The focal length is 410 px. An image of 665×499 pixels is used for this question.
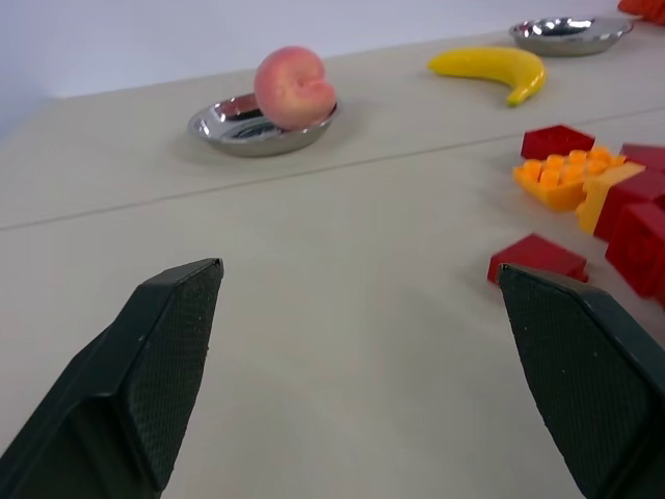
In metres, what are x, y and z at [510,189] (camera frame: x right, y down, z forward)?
(0.115, -0.040, 0.263)

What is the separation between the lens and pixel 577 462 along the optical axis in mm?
70

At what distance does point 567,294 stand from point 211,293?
7.4 cm

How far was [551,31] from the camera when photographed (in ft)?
1.876

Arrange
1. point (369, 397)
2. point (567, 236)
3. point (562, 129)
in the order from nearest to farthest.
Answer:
point (369, 397), point (567, 236), point (562, 129)

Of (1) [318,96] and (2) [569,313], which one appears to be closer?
(2) [569,313]

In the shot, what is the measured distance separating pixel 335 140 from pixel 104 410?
327mm

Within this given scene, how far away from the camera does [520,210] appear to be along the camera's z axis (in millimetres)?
244

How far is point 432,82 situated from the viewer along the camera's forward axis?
479 millimetres

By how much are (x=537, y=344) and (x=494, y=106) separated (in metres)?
0.366

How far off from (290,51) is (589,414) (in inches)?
15.08

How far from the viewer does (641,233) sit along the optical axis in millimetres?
183

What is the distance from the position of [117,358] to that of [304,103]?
0.347m

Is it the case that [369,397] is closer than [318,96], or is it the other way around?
[369,397]

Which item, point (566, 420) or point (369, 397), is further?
point (369, 397)

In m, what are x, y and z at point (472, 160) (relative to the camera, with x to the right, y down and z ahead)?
(0.103, -0.067, 0.302)

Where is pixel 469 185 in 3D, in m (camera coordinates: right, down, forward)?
(0.091, -0.044, 0.272)

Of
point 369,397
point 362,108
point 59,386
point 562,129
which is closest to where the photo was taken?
point 59,386

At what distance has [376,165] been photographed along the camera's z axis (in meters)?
0.314

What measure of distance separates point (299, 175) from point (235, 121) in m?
0.155

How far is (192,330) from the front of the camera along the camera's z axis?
0.265ft

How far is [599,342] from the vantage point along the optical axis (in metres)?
0.066

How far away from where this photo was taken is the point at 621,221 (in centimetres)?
19.4
